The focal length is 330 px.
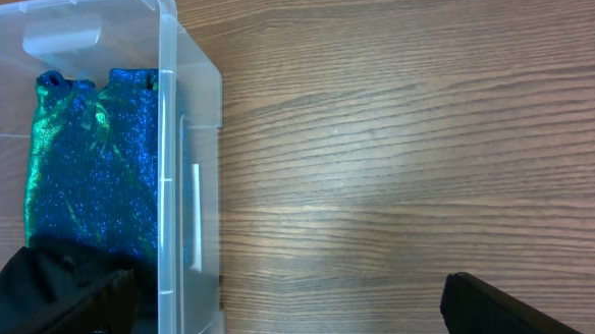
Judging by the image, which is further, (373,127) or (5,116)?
(5,116)

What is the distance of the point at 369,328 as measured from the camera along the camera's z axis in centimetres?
33.5

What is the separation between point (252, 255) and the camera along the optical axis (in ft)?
1.19

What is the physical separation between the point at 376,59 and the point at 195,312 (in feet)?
1.01

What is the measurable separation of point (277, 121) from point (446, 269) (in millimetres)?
229

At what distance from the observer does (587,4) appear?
0.32 meters

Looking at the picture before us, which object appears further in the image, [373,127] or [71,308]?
[373,127]

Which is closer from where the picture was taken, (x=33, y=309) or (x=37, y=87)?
(x=33, y=309)

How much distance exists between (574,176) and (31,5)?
0.50 meters

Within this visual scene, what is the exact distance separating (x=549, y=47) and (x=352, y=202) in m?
0.24

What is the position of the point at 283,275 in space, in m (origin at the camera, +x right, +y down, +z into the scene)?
(-0.015, 0.116, 0.354)

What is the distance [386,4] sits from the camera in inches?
13.78

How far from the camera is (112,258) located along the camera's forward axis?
13.06 inches

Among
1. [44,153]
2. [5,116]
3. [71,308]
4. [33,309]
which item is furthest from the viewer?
[5,116]

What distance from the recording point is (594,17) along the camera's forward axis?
1.032ft

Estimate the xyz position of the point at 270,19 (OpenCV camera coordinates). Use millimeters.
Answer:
(-31, -167, 373)

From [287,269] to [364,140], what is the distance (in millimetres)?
159

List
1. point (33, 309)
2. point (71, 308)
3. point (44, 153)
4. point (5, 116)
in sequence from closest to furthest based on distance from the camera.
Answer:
point (71, 308), point (33, 309), point (44, 153), point (5, 116)

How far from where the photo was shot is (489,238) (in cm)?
32.0

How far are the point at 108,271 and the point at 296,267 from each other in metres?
0.19

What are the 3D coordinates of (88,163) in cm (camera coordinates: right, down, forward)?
(-21.8, -0.4, 33.6)

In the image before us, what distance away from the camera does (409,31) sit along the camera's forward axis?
1.130 ft

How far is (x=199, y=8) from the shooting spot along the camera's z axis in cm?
39.0
